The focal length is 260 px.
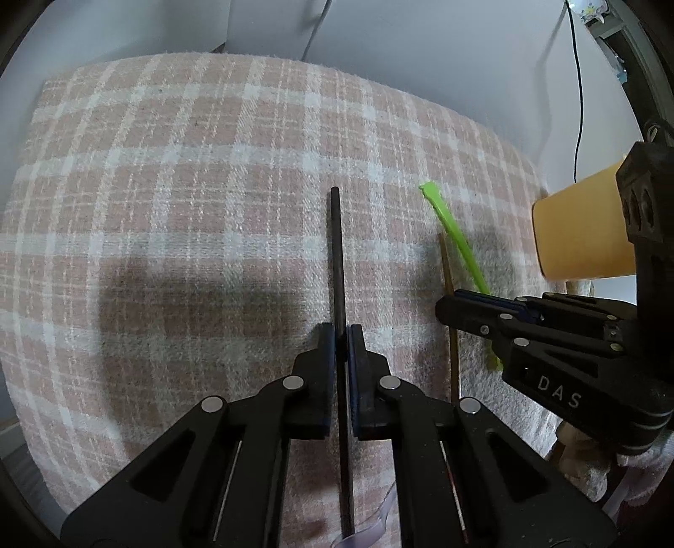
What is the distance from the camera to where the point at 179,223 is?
0.339ft

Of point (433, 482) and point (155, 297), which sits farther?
point (155, 297)

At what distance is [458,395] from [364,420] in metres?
0.111

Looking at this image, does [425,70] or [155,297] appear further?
[425,70]

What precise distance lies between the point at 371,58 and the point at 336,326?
0.331 metres

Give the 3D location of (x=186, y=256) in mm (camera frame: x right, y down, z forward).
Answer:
(-67, -7, 103)

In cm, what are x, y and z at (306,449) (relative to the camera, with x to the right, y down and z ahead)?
(-1.5, 9.0, 10.9)

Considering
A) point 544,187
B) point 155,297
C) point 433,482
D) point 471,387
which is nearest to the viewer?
point 433,482

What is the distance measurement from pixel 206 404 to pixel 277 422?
24mm

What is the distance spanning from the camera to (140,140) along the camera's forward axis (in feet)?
0.319

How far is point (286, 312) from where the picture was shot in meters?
0.116

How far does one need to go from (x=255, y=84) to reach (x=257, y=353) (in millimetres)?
149

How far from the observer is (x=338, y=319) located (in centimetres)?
12.2

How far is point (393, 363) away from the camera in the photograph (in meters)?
0.131

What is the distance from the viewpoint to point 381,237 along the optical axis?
138mm

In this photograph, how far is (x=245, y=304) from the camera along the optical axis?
0.363ft

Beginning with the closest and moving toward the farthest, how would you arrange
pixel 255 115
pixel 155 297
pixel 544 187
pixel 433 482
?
pixel 433 482 < pixel 155 297 < pixel 255 115 < pixel 544 187

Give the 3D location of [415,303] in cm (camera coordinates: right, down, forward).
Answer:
(4.4, 1.8, 14.0)

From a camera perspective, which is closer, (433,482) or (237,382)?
(433,482)

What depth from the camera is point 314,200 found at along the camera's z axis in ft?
0.417

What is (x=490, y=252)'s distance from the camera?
170mm

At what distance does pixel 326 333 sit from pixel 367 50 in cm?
33.6

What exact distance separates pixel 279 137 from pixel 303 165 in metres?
0.021
